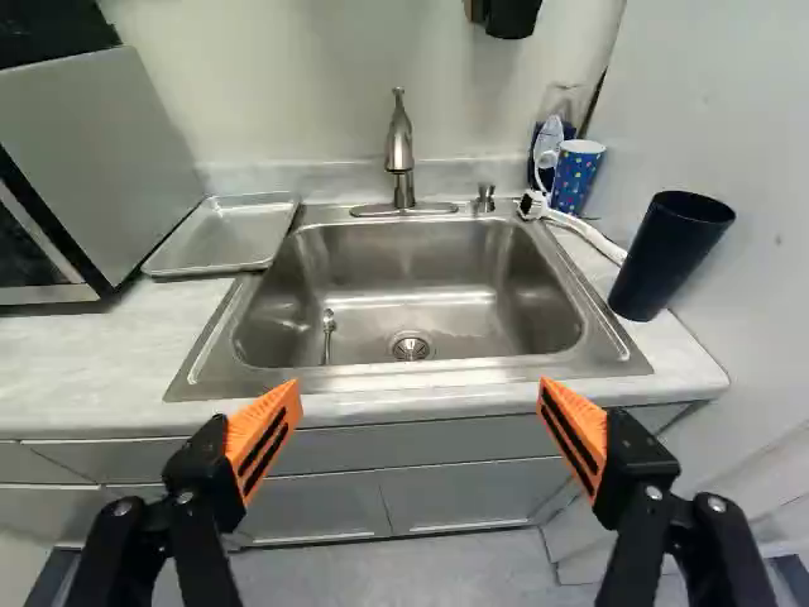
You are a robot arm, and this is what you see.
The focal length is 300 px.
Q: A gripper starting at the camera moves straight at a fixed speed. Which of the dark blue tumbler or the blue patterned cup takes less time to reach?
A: the dark blue tumbler
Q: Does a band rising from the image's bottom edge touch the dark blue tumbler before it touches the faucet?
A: yes
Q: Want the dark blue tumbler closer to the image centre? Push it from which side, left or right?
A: right
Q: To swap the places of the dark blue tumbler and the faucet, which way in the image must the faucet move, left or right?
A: right
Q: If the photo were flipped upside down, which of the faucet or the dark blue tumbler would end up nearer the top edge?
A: the dark blue tumbler
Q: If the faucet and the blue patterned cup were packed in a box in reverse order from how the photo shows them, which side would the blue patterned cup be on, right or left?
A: left
